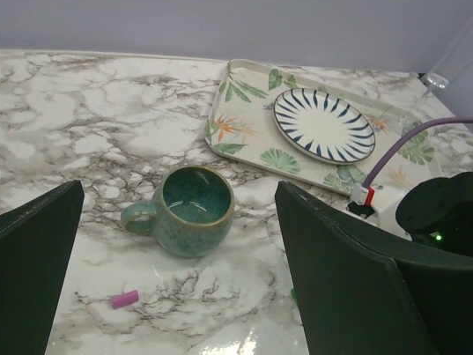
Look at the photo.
For a person facing the camera, which one is on their right, the green mug or the pink cap @ (x=123, y=299)?
the pink cap

Sweeping a sheet leftward across the whole view, which ends up covered first: the pink cap @ (x=123, y=299) or the green mug?
the green mug

